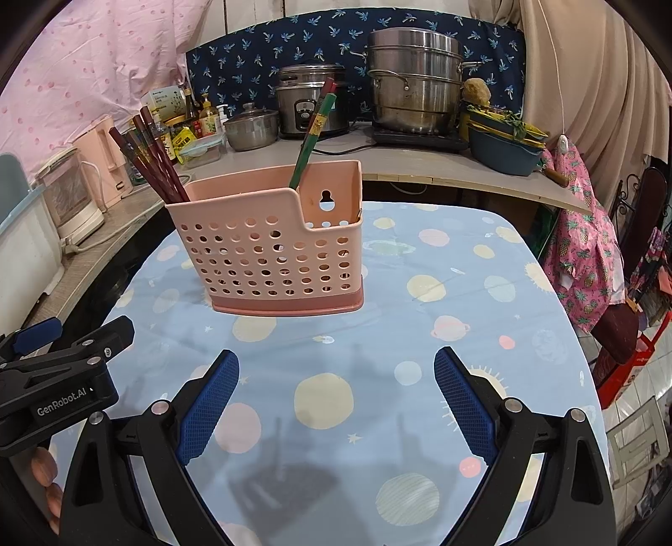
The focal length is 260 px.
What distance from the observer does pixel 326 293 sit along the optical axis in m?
0.268

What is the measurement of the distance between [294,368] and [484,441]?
0.197 metres

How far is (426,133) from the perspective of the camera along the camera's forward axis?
2.005 ft

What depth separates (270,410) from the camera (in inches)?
8.05

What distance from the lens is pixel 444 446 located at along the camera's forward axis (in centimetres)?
16.9

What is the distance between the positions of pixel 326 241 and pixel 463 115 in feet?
2.510

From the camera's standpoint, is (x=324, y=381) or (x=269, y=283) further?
(x=269, y=283)

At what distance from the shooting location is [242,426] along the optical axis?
0.193m

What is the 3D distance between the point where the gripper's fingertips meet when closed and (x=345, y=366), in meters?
0.112

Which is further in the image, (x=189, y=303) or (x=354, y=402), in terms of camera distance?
(x=189, y=303)

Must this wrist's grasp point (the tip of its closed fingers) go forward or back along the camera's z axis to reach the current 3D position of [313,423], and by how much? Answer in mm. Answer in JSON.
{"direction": "forward", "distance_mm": 66}

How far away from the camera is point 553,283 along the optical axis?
2.068ft

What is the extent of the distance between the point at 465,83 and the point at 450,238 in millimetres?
636

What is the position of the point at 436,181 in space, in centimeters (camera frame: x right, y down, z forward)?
(20.5, -21.1, 48.9)

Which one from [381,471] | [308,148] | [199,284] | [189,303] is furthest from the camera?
[199,284]

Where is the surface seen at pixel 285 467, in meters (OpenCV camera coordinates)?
(-0.042, 0.148, 0.167)

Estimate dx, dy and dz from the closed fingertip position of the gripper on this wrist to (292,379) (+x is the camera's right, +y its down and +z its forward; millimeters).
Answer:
(-42, 53, 97)

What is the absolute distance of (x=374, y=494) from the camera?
0.484 feet

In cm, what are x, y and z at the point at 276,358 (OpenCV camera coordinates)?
(-6.0, 7.4, 24.3)

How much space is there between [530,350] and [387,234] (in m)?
0.258

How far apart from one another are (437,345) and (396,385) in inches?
2.40

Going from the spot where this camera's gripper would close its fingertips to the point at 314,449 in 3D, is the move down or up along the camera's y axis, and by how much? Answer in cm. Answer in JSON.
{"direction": "down", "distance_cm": 9.8}

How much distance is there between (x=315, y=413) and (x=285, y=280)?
0.427 ft

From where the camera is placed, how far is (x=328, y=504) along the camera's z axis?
0.144 meters

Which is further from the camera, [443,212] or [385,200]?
[385,200]

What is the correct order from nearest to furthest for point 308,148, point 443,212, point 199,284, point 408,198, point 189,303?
point 308,148, point 189,303, point 199,284, point 443,212, point 408,198

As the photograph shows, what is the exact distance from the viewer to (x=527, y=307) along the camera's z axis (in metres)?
0.261
